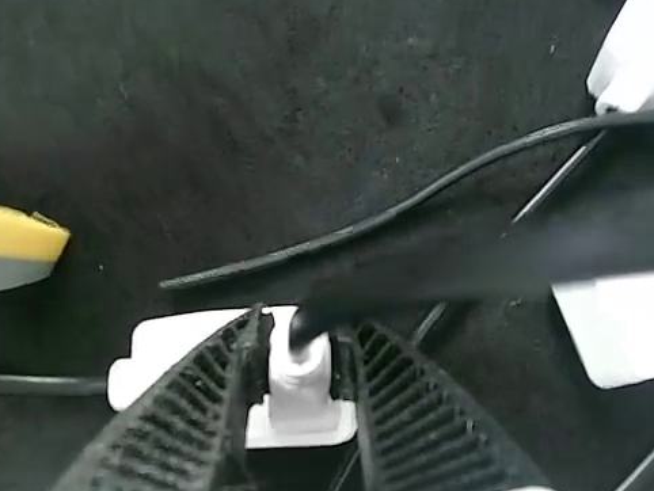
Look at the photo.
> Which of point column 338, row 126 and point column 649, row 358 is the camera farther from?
Point column 338, row 126.
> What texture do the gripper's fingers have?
They have rows of raised ridges with gaps between them.
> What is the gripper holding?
It is gripping a white plastic piece that looks like a plug or connector, with a black cable.
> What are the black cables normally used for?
Carrying electrical power or signals
